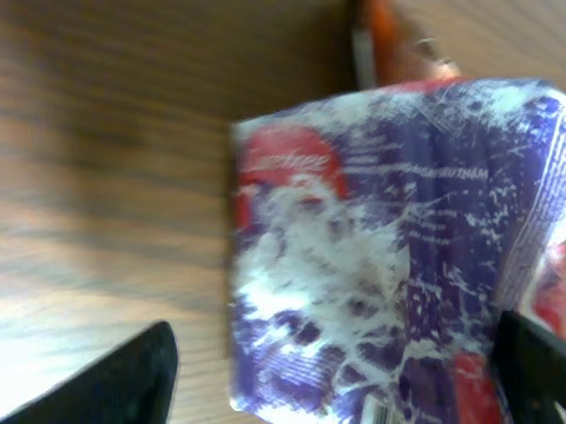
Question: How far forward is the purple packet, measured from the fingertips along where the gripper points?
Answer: Around 2.3 cm forward.

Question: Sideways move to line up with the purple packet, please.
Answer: Close to 2.4 cm to the right.

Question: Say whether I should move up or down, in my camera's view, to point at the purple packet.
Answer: The gripper should go up.

